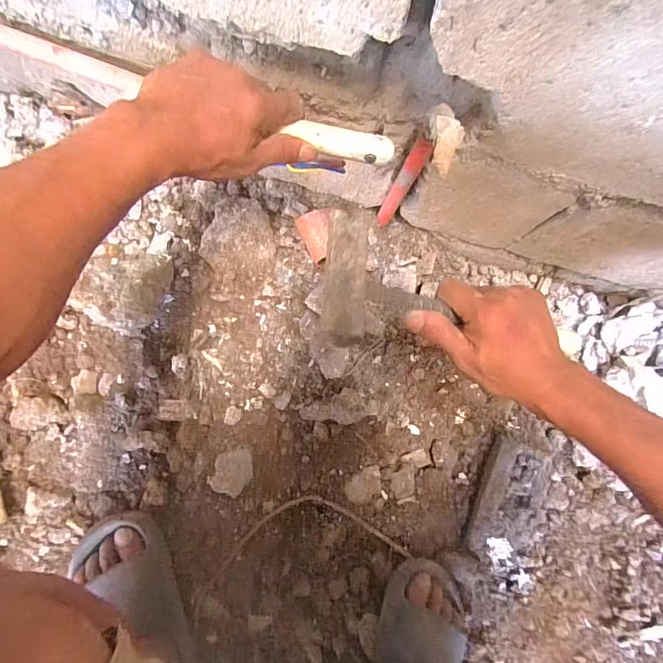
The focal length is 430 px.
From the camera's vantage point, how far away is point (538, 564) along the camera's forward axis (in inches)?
24.72

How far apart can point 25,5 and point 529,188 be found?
1.776ft

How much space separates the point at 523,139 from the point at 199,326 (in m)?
0.457

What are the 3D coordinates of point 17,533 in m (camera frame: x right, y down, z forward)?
(-0.397, 0.255, 0.539)

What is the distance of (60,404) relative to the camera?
579 mm

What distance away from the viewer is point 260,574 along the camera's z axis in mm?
592

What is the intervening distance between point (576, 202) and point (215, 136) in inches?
16.04

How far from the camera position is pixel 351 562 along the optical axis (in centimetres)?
62.2

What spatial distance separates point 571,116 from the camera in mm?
373

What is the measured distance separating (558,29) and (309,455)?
549 mm

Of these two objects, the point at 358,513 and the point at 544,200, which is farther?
the point at 358,513

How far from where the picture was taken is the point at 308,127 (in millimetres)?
386

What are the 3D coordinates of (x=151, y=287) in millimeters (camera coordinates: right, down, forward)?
(-238, -58, 563)

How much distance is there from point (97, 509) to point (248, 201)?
1.508 ft

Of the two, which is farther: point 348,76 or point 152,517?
point 152,517

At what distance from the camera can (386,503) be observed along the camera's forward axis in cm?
64.0

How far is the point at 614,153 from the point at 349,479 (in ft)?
1.700

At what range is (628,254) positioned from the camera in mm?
592

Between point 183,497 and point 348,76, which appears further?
point 183,497

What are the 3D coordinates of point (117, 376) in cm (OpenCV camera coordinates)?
(-30.1, 6.3, 60.0)

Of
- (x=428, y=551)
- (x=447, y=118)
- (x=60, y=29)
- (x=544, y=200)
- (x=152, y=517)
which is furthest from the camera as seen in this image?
(x=428, y=551)

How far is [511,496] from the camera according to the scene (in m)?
0.627

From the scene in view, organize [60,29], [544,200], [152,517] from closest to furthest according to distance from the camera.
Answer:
[60,29] → [544,200] → [152,517]
